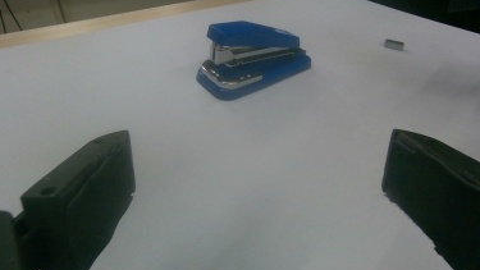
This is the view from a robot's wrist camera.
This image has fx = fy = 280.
Question: Can the hand, opened 13 cm, get around the blue stapler located at column 257, row 56? Reply YES or NO.
Answer: YES

Question: Depth to the blue stapler located at column 257, row 56, please.
Answer: around 28.7 cm

Question: If you measured the blue stapler located at column 257, row 56 with a tape, what would you get along its longest side?
Answer: around 10.9 cm

